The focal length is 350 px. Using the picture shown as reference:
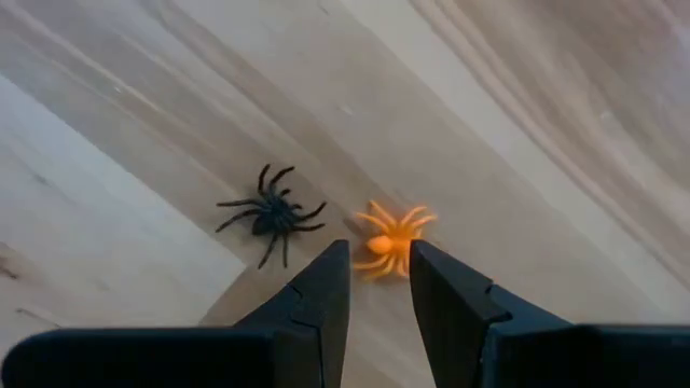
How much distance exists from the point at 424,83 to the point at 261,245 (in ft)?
0.260

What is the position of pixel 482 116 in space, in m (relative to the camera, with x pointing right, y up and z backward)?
(0.046, 0.027, -0.124)

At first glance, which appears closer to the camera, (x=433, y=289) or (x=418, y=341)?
(x=433, y=289)

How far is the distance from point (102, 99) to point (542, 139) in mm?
151

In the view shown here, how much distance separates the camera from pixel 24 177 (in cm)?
11.2

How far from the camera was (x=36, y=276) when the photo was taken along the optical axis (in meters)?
0.116

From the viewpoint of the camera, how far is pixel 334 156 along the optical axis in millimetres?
121

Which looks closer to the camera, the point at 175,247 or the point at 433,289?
the point at 433,289

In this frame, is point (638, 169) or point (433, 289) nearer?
point (433, 289)

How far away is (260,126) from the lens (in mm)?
117

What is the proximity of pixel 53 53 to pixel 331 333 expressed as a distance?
0.122 meters

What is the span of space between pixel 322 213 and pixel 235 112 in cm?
4.5

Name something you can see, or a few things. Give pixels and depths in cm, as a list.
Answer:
- orange spider (390, 239): 12.2 cm
- black spider (271, 213): 11.9 cm

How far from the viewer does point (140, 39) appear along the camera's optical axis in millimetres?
111

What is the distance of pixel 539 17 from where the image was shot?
0.122 metres

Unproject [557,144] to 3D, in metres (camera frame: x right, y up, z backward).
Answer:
(0.076, 0.018, -0.128)

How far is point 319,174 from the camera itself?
0.121 m

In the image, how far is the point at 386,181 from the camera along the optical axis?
0.404 ft
